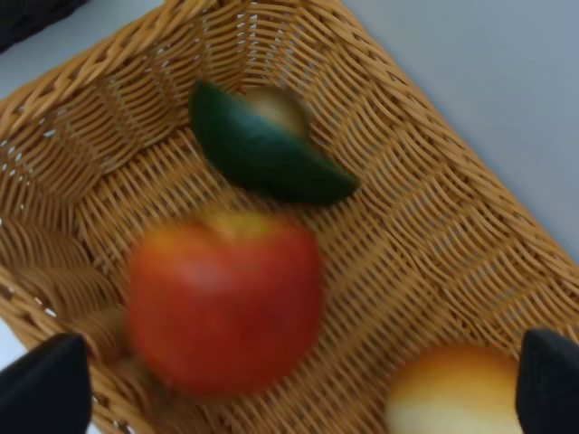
distance from camera to the spot at (71, 106) (cm) = 22
spatial distance the spot at (500, 349) to the spot at (71, 106) (cm) = 23
straight-line distance the spot at (118, 175) to the spot at (476, 219) (cm) = 17
the spot at (500, 349) camera distance (cm) = 27
